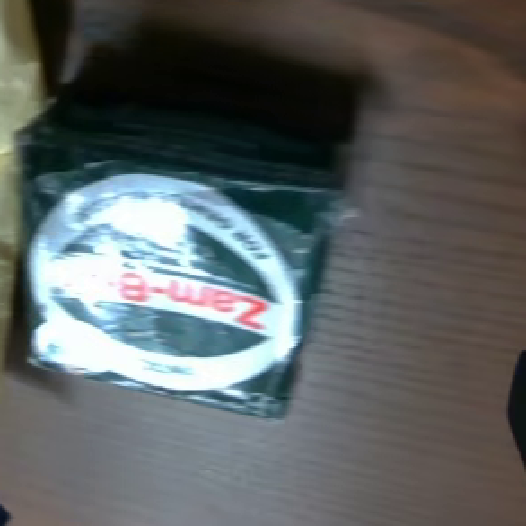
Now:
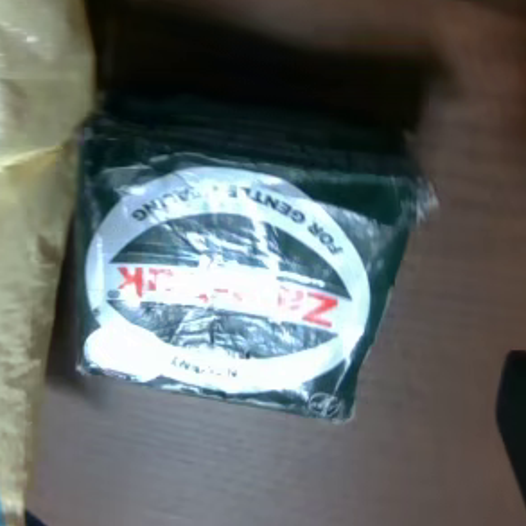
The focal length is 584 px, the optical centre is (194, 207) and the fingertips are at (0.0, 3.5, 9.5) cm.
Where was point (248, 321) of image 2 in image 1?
[185, 321]
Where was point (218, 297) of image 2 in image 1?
[155, 297]
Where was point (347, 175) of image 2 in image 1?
[269, 185]
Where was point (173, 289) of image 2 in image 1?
[113, 289]
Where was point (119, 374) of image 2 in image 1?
[69, 368]
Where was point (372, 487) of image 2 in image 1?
[325, 485]
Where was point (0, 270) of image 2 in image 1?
out of view
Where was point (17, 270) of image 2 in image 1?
out of view
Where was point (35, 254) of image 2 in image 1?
out of view
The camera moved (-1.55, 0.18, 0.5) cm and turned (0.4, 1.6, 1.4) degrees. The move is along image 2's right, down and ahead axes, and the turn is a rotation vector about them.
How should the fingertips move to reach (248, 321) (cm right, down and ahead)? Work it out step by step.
In image 1: (185, 321)
Lens distortion: small
Corrected for the turn = (185, 321) rotated by (-0.4, -1.6, -1.4) degrees = (171, 326)
Parallax in x = 171 - 248 = -77 px
Pixels from centre = 171 - 194 = -23 px
Depth = (focal length × move right - pixels from centre × move ahead) / parallax = (584 × (-1.55) - (-23) × 0.5) / (-77) = (-905.2 - (-11.5)) / (-77) = -893.7 / (-77) = 11.6 cm
Right of the camera = (x - centre x) × depth / focal length = (248 - 194) × 11.6 / 584 = 1.1 cm
Down from the camera = (y - centre y) × depth / focal length = (321 - 207) × 11.6 / 584 = 2.3 cm
From the fingertips = (right, down, depth) - fingertips = (1.1, 2.3, 11.6) - (0.0, 3.5, 9.5) = (1.1, -1.2, 2.1) cm
Between the fingers? no
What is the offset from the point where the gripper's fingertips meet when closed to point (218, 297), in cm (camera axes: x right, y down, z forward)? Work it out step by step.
In image 1: (155, 297)
Lens distortion: small
Corrected for the turn = (155, 297) rotated by (-0.4, -1.6, -1.4) degrees = (141, 303)
Parallax in x = 141 - 218 = -77 px
Pixels from centre = 141 - 194 = -53 px
Depth = (focal length × move right - pixels from centre × move ahead) / parallax = (584 × (-1.55) - (-53) × 0.5) / (-77) = (-905.2 - (-26.5)) / (-77) = -878.7 / (-77) = 11.4 cm
Right of the camera = (x - centre x) × depth / focal length = (218 - 194) × 11.4 / 584 = 0.5 cm
Down from the camera = (y - centre y) × depth / focal length = (297 - 207) × 11.4 / 584 = 1.8 cm
From the fingertips = (right, down, depth) - fingertips = (0.5, 1.8, 11.4) - (0.0, 3.5, 9.5) = (0.5, -1.7, 1.9) cm
Between the fingers? no
